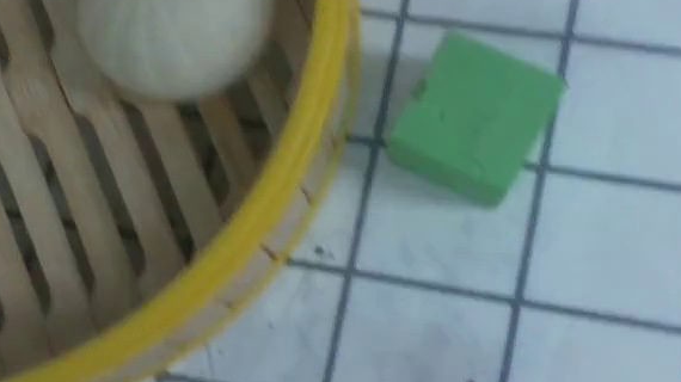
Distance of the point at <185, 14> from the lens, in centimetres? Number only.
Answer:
26.8
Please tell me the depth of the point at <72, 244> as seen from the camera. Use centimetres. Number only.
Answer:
29.8
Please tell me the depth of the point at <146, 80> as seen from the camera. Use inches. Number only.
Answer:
10.9
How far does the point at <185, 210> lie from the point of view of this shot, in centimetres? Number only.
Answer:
29.3
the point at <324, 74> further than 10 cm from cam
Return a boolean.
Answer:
True
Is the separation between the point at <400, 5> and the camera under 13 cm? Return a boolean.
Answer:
False
